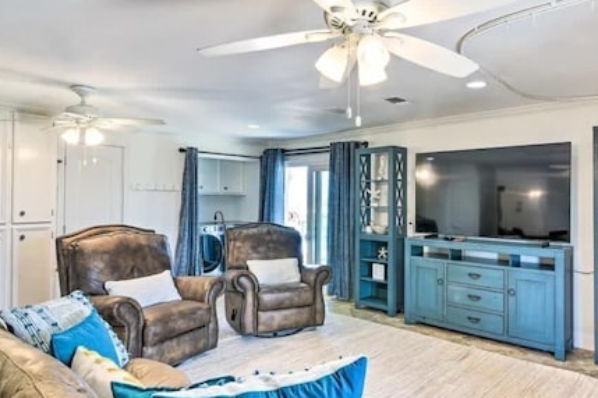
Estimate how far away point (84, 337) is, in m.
1.854
